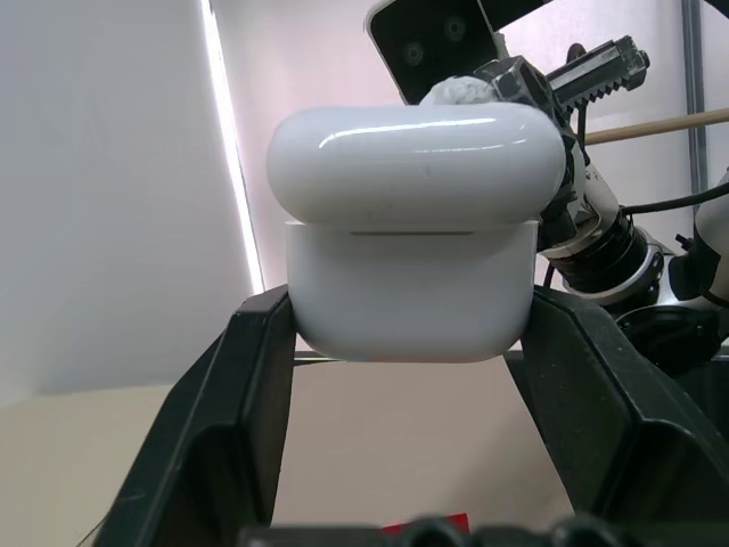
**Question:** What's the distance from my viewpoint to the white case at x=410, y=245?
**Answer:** about 85 millimeters

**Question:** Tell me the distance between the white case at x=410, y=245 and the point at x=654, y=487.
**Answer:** about 53 millimeters

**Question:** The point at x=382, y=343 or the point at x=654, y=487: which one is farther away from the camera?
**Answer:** the point at x=382, y=343

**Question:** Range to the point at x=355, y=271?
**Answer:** about 88 millimeters

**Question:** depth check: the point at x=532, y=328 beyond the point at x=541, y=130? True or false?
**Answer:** true

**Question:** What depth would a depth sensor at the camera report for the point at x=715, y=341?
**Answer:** about 293 millimeters

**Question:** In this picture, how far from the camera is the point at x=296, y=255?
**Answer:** about 89 millimeters

